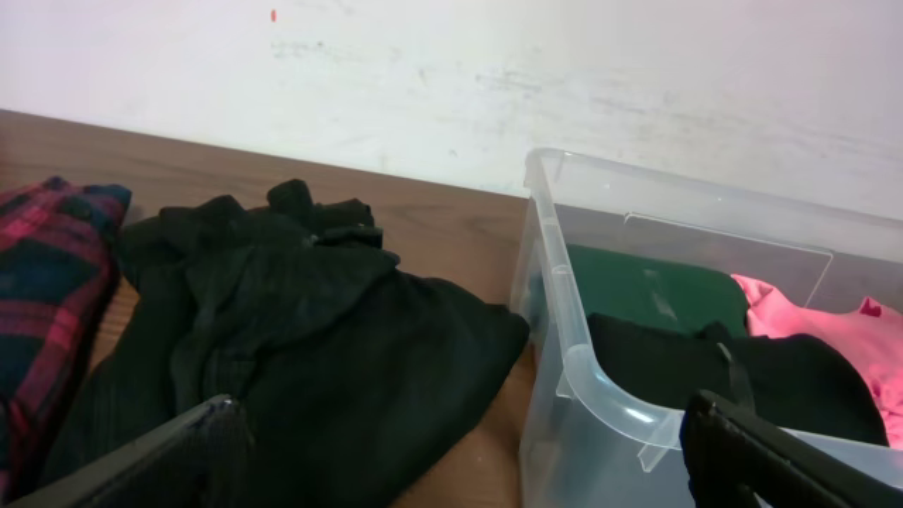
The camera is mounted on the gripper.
By how much, and which way, is the plaid shirt at 61,218 off to the side of the gripper?
Left by 27.8cm
Give the along-axis distance from the fingertip plane to the container at 600,443.
5.6cm
how far r the fingers from the pink garment at 864,332
43.9cm
how far forward must the claw go to be level with the plaid shirt at 61,218
22.8cm
The green garment at 666,295 sits on which side of the fingers, left or right?
Right
In which lateral direction, left or right, does the container at 600,443 sit relative to the gripper?
Right
Is the green garment at 666,295 still farther away than 40cm along the line the tool tip is pointing? True or false?
False
I'd like to know the vertical offset, gripper frame, from my fingers' line to the container at 600,443.
Down by 7.1cm
